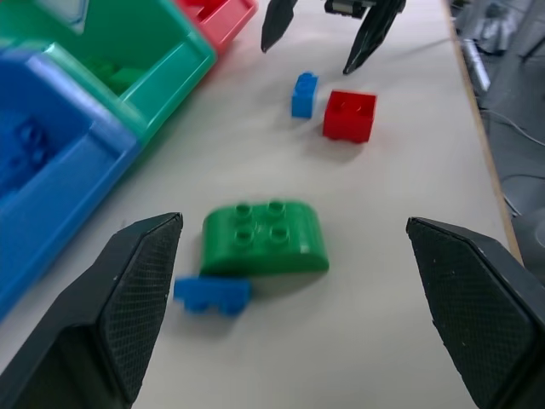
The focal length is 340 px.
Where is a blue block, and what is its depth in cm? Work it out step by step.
Pixel: (303, 97)
Opposite edges: (293, 93), (315, 96)
Size in pixels = √((315 − 293)² + (96 − 93)²) = 22 px
Real size ≈ 1.6 cm
Depth = focal length × real size ÷ size in pixels = 340 × 1.6 ÷ 22 = 24.7 cm
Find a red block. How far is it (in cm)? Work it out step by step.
Pixel: (349, 117)
Opposite edges: (325, 113), (373, 120)
Size in pixels = √((373 − 325)² + (120 − 113)²) = 49 px
Real size ≈ 3.1 cm
Depth = focal length × real size ÷ size in pixels = 340 × 3.1 ÷ 49 = 21.5 cm
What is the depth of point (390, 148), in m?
0.215
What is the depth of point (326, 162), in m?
0.211
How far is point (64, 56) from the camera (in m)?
0.172
